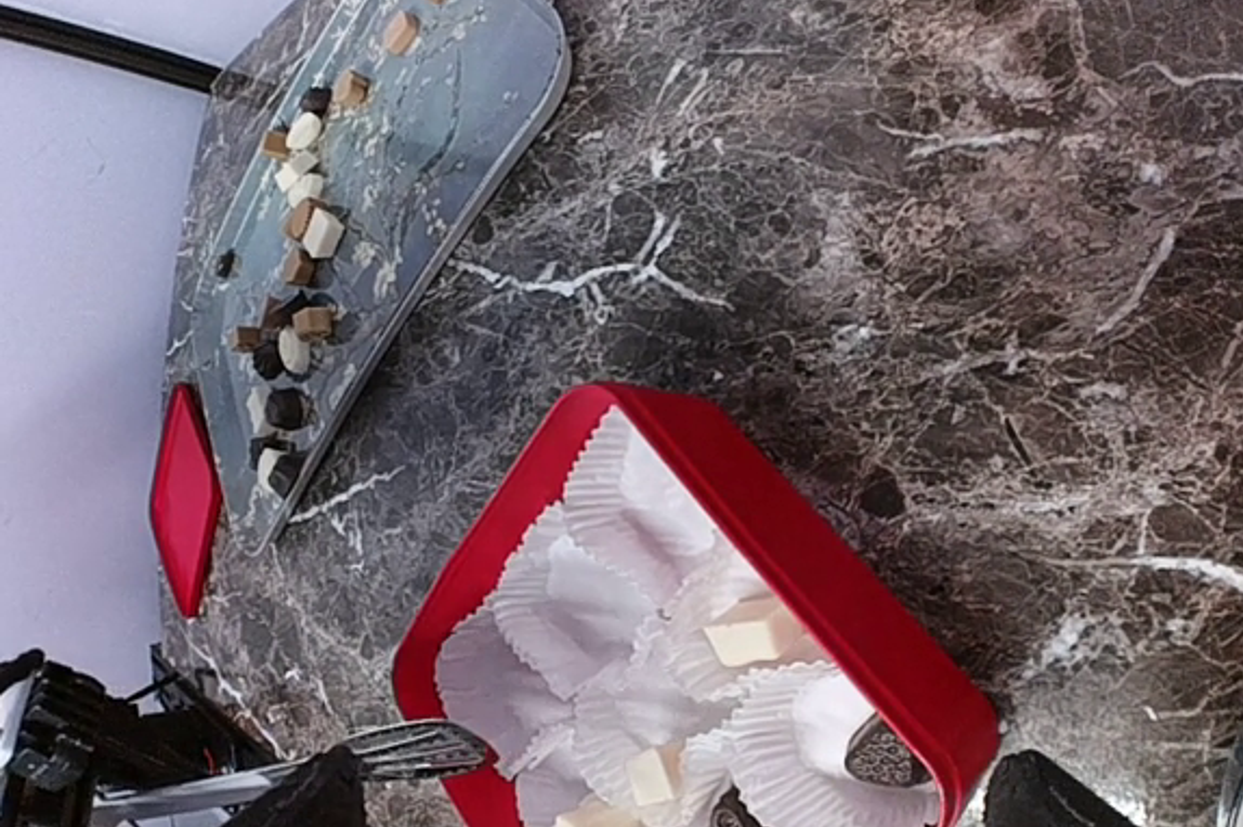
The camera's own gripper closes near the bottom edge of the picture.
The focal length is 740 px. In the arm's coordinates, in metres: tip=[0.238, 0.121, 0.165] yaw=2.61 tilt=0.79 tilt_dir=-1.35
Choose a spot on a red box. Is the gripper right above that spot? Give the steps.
Red box: at (878, 644)
Spot straight below the gripper: (955, 628)
Gap right in the picture ≈ -0.014 m
Gap up in the picture ≈ 0.001 m
Picture right, in the arm's axes = (cos(yaw), sin(yaw)) = (cos(2.61), sin(2.61)) = (-0.862, 0.507)
Picture up, in the arm's axes = (-sin(yaw), cos(yaw)) = (-0.507, -0.862)
Move = gap right × picture right + gap up × picture up = -0.014 × (-0.862, 0.507) + 0.001 × (-0.507, -0.862) = (0.012, -0.008) m
New position = tip + move = (0.238, 0.121) + (0.012, -0.008) = (0.250, 0.113) m
Length of the move = √(0.012² + (-0.008)²) = 0.014 m
Lined up (within 0.02 m)? 0.014 < 0.02, so yes
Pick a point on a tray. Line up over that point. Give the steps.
Tray: at (416, 159)
Spot straight below the gripper: (955, 628)
Gap right in the picture ≈ -0.291 m
Gap up in the picture ≈ 0.244 m
Picture right, in the arm's axes = (cos(yaw), sin(yaw)) = (cos(2.61), sin(2.61)) = (-0.862, 0.507)
Picture up, in the arm's axes = (-sin(yaw), cos(yaw)) = (-0.507, -0.862)
Move = gap right × picture right + gap up × picture up = -0.291 × (-0.862, 0.507) + 0.244 × (-0.507, -0.862) = (0.127, -0.358) m
New position = tip + move = (0.238, 0.121) + (0.127, -0.358) = (0.365, -0.237) m
Length of the move = √(0.127² + (-0.358)²) = 0.380 m
Already lined up (within 0.02 m)? 0.380 ≥ 0.02, so no
